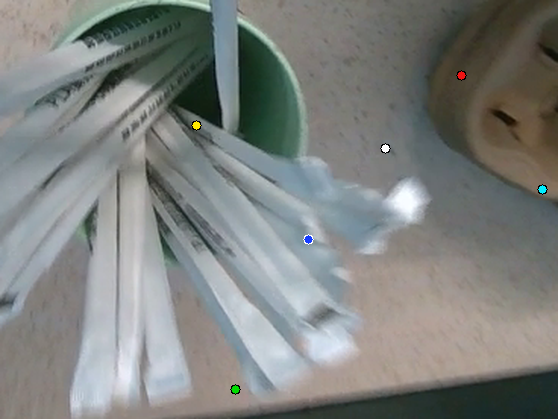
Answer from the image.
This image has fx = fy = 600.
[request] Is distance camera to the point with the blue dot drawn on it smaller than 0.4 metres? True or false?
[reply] true
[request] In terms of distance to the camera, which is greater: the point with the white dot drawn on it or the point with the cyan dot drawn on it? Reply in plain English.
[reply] the point with the white dot drawn on it
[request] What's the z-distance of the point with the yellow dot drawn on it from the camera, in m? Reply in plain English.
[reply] Around 0.220 metres.
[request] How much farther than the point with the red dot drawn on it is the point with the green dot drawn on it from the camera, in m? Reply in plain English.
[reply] About 0.152 metres.
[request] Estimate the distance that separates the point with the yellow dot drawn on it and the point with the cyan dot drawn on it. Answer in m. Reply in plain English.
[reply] The distance is about 0.219 metres.
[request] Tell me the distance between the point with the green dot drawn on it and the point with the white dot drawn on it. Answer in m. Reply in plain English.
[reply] That's roughly 0.223 metres.
